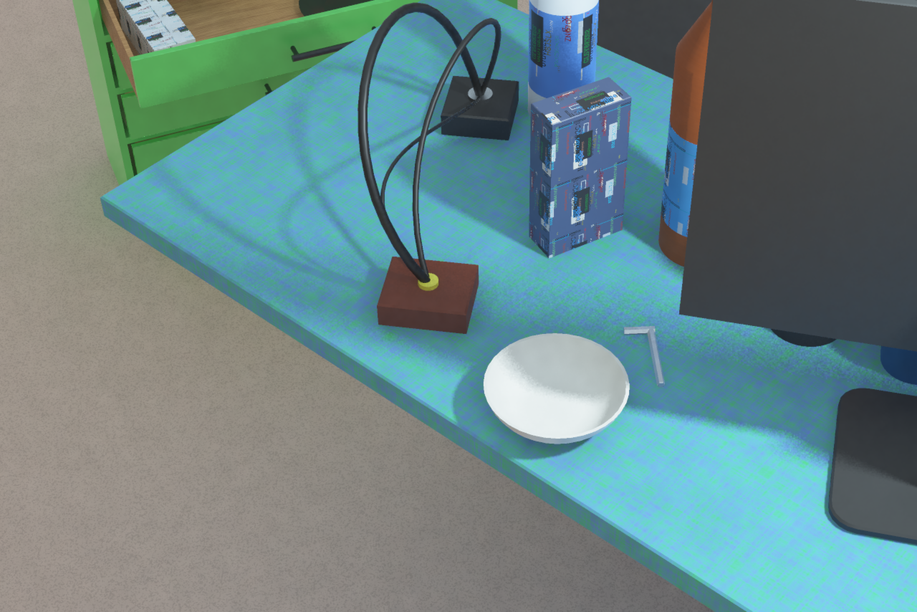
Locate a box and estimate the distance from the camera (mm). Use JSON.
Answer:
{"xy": [578, 165], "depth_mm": 1497}

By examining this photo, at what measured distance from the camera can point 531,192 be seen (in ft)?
5.054

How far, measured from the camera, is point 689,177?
1.471 m

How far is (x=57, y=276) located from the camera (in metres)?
2.791

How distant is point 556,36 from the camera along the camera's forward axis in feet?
5.378

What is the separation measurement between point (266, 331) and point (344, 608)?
617 mm

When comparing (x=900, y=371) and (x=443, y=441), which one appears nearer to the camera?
(x=900, y=371)

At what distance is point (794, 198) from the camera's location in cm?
117.2

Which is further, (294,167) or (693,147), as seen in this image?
(294,167)

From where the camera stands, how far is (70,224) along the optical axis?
2.901 m

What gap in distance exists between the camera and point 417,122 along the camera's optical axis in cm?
173.8

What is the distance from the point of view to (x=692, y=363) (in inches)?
56.93

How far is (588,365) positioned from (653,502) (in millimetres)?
160

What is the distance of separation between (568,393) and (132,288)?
4.996ft

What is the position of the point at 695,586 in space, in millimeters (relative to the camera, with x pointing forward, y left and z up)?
(1271, -199, -235)

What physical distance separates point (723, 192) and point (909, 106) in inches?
6.31

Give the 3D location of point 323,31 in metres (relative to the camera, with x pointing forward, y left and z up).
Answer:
(2.450, 0.219, 0.443)

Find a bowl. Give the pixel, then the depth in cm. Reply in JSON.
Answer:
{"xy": [556, 388], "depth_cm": 142.1}

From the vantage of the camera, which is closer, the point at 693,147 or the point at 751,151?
the point at 751,151
